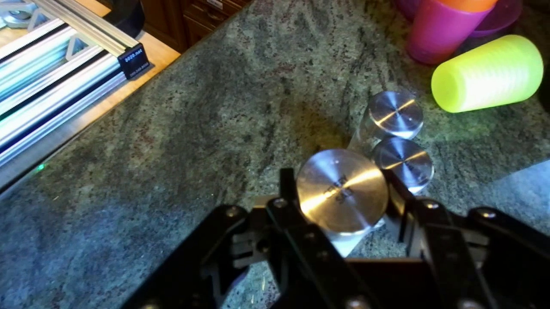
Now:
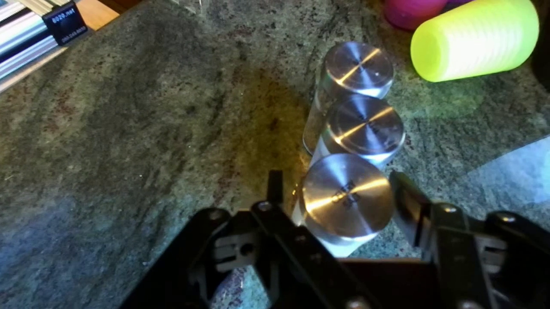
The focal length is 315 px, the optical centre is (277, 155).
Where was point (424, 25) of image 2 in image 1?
[443, 66]
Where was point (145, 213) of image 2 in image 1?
hidden
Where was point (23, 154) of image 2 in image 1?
[118, 176]
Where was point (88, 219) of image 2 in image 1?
[174, 230]
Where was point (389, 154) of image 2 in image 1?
[422, 187]
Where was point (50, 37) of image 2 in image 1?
[121, 73]
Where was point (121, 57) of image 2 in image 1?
[187, 93]
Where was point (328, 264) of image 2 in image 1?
on the gripper
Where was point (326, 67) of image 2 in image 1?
[369, 112]
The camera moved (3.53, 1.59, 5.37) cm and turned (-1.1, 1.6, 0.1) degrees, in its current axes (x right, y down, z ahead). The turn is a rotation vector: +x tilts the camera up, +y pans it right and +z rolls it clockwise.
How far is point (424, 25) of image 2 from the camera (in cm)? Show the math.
Match in image 1: (443, 66)
Lens distortion: small
With the camera's turn undone = (443, 66) rotated by (1.1, -1.6, -0.1) degrees = (433, 60)
Parallax in y = 60 - 25 = 35 px
Pixels from centre = 60 - 155 = -95 px
Depth = (focal length × move down - pixels from centre × move ahead) / parallax = (315 × 1.59 - (-95) × 5.37) / 35 = (500.85 - (-510.15)) / 35 = 1011 / 35 = 28.9 cm
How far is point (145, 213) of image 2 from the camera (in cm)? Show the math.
Match in image 1: hidden, so can't triangulate
Depth by eye ≈ 22.6 cm
